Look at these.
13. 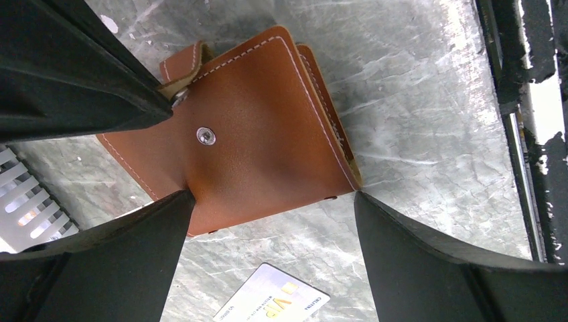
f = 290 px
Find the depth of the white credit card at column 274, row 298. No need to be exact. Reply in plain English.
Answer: It's about 20 cm away.
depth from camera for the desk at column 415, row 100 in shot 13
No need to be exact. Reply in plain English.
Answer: Roughly 12 cm.
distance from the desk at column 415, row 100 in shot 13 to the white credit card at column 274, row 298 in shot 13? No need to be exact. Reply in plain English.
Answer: Roughly 16 cm in a straight line.
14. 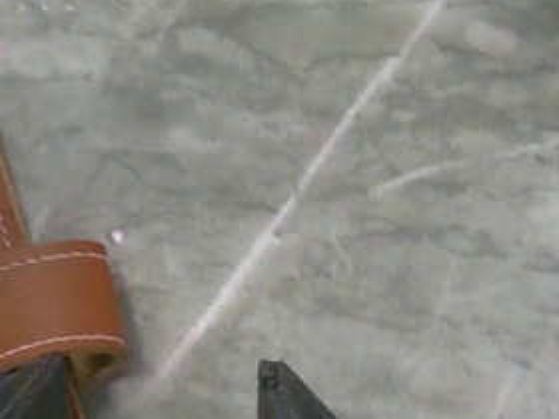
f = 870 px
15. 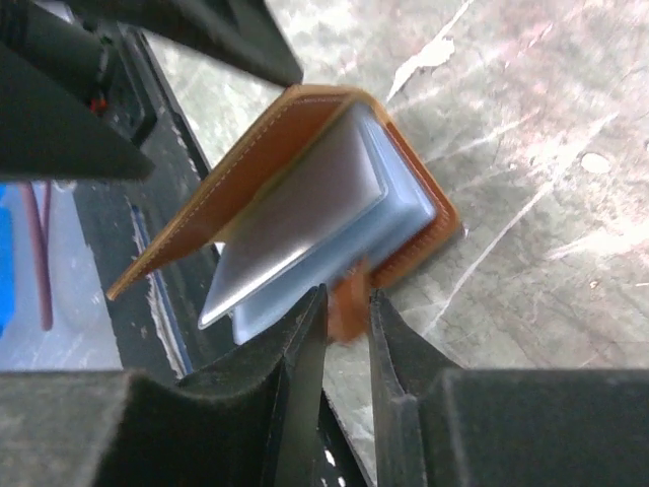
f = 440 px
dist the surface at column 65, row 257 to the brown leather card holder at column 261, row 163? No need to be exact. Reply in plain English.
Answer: Straight line: 30 cm.
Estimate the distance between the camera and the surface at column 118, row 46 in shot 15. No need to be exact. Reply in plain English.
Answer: That's 37 cm.
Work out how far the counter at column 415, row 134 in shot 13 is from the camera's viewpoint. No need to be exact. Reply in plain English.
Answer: The depth is 13 cm.
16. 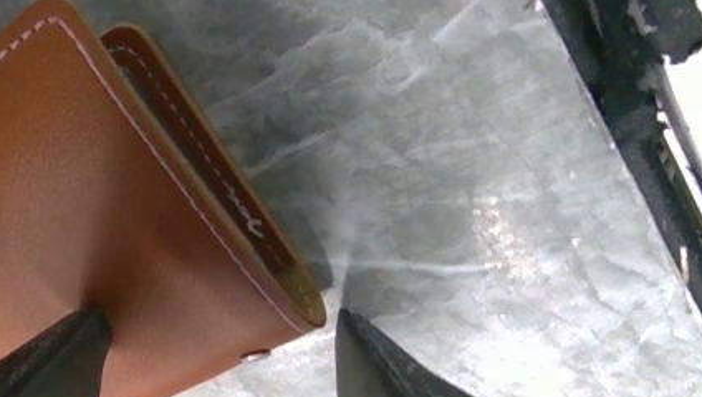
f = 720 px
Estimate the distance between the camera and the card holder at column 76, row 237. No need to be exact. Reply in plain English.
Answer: The camera is 13 cm from the card holder at column 76, row 237.
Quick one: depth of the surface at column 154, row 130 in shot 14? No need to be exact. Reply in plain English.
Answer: The camera is 17 cm from the surface at column 154, row 130 in shot 14.
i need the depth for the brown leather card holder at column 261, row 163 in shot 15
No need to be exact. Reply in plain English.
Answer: Around 15 cm.
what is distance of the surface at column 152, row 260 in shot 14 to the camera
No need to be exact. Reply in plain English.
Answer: Maybe 17 cm.
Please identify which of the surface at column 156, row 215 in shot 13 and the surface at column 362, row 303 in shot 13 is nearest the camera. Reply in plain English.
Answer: I'd say the surface at column 156, row 215 in shot 13.
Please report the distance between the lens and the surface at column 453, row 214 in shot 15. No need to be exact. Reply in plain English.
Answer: 15 cm from the camera.
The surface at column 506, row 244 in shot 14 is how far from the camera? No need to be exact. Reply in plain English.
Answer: It's roughly 17 cm from the lens.
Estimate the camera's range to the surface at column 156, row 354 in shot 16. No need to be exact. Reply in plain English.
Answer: Roughly 15 cm.
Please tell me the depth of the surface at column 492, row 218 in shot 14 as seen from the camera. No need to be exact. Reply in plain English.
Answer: 17 cm, roughly.
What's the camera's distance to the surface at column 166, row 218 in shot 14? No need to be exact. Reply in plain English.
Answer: Close to 17 cm.
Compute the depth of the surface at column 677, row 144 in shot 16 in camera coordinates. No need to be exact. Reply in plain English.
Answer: Approximately 14 cm.
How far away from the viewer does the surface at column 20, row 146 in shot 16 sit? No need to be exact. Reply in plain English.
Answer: It's 12 cm away.
